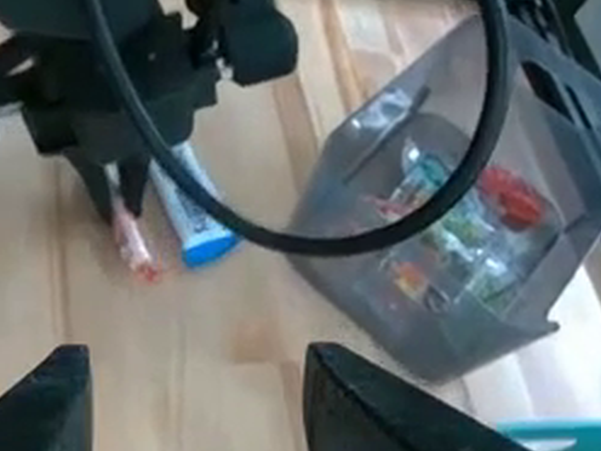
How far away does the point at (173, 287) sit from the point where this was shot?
16.2 inches
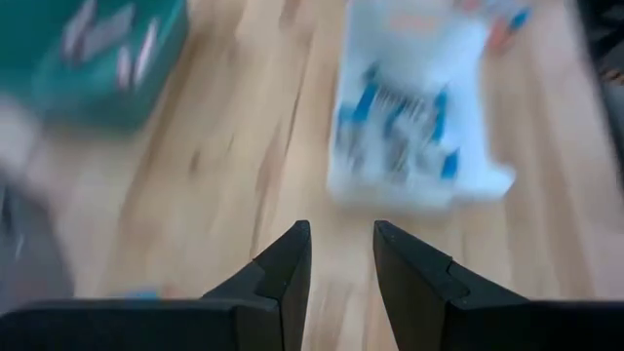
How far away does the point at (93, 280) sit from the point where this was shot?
9.6 inches
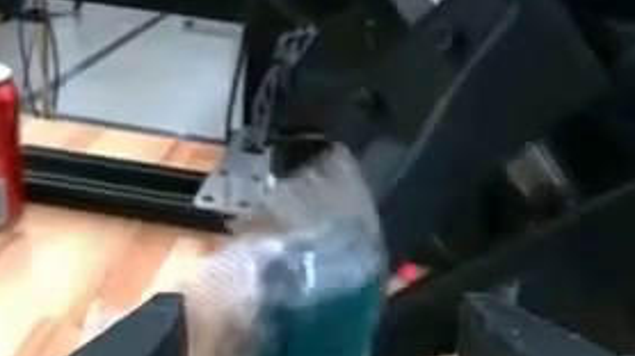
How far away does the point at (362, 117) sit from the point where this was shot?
6.1 inches
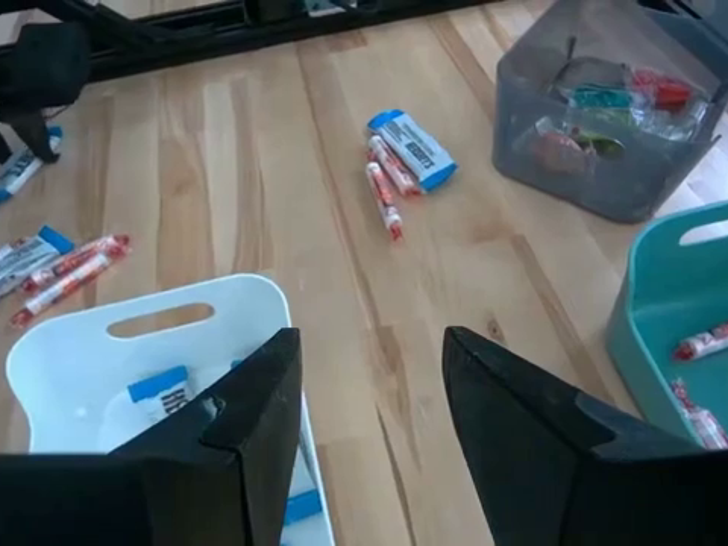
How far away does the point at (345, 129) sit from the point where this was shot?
16.7 inches
